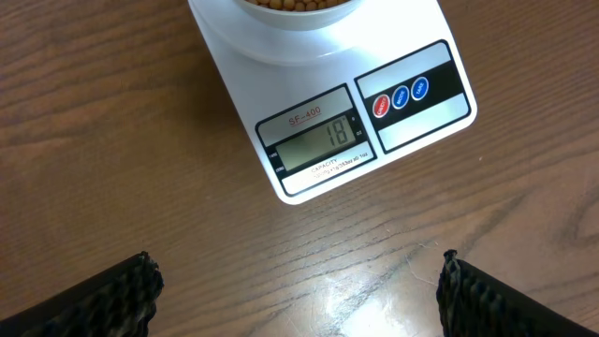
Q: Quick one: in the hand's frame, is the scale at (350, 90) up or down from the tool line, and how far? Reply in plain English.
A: In the gripper's own frame, the vertical correction needed to align with the scale at (350, 90) is 3.0 cm up.
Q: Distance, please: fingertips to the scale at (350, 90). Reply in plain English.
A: From the end effector fingertips to the scale at (350, 90) it is 14.2 cm.
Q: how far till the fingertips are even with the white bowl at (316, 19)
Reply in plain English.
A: Ignoring sideways offset, the white bowl at (316, 19) is ahead of the fingertips along the tool axis by 9.7 cm.
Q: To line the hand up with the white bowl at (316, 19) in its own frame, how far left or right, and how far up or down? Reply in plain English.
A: To line the gripper up with the white bowl at (316, 19) in its own frame, it should move 0.8 cm right and 7.3 cm up.
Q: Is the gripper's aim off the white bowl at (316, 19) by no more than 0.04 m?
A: no
